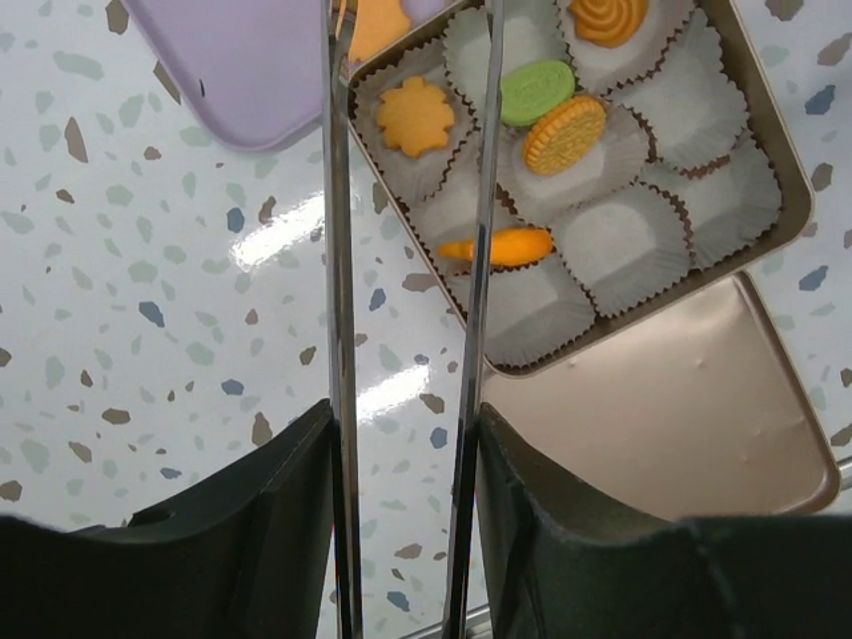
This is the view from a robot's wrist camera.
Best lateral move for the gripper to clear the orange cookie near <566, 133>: left.
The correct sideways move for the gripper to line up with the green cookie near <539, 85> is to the right.
